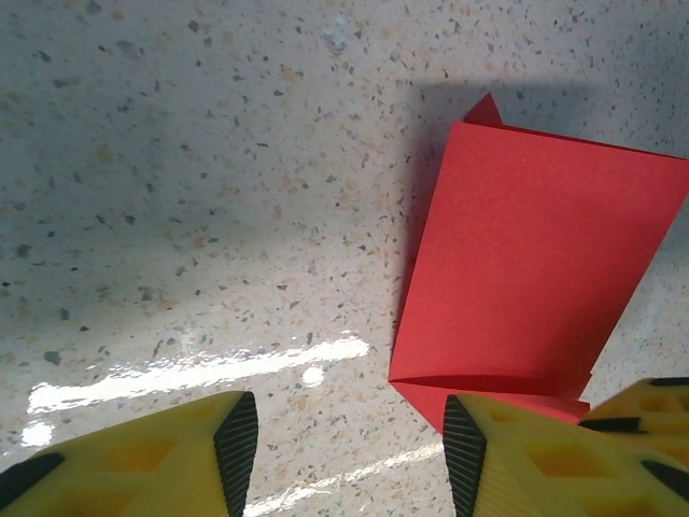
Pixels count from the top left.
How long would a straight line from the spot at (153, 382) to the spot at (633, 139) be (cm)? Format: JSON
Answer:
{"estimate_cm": 23.7}
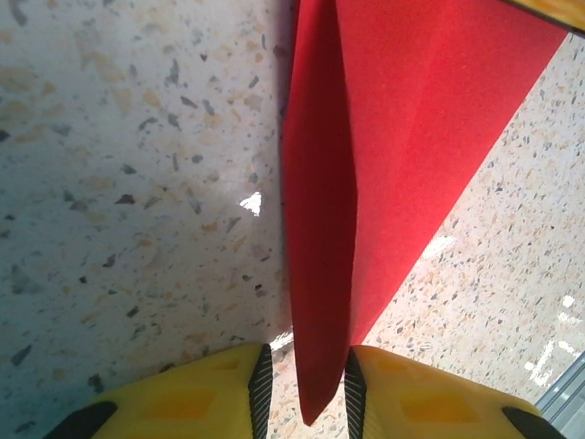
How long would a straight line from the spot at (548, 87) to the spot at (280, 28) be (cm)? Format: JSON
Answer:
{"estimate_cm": 10.2}
